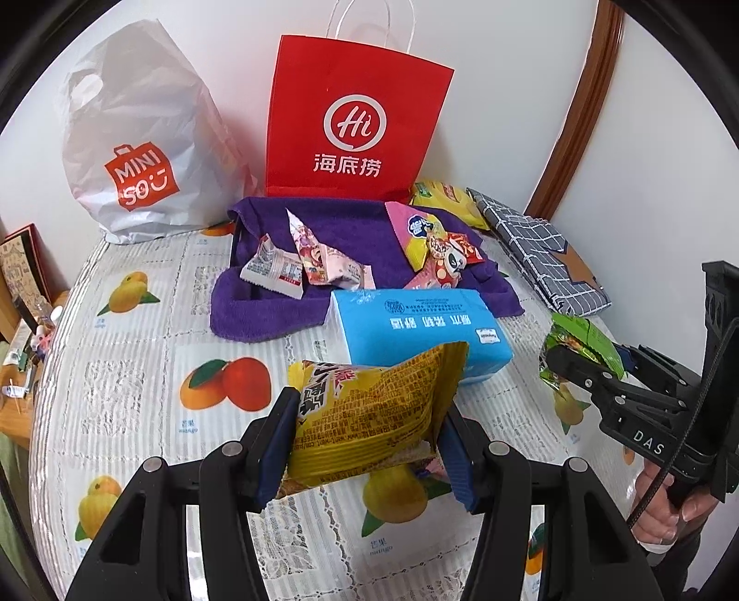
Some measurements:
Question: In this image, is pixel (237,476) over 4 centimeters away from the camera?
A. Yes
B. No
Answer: A. Yes

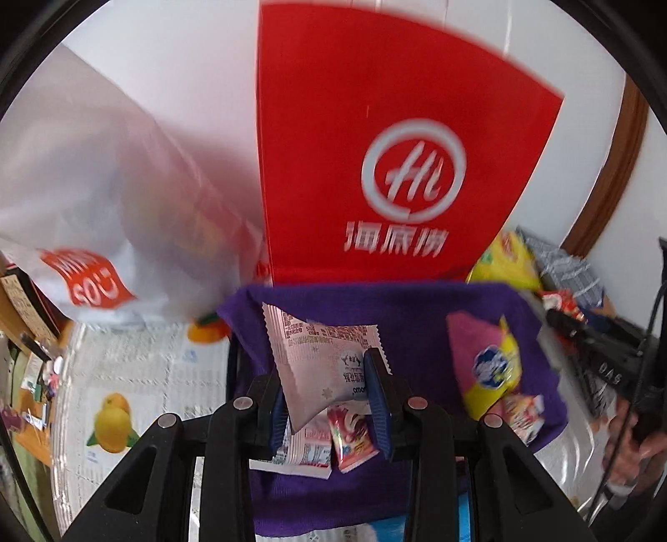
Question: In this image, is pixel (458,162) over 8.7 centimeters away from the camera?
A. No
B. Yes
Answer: B. Yes

